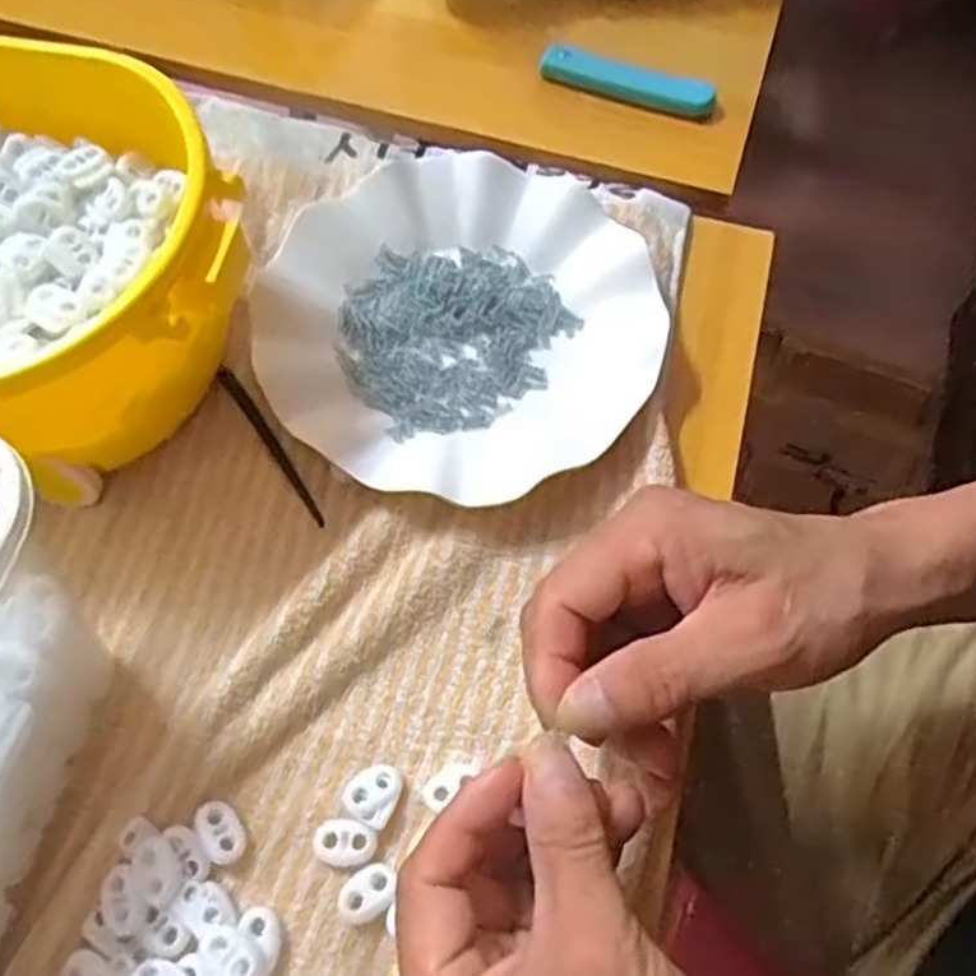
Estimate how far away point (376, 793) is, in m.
0.321
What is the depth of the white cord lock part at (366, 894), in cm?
31.0
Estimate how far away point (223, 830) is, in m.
0.313
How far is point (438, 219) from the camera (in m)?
0.395
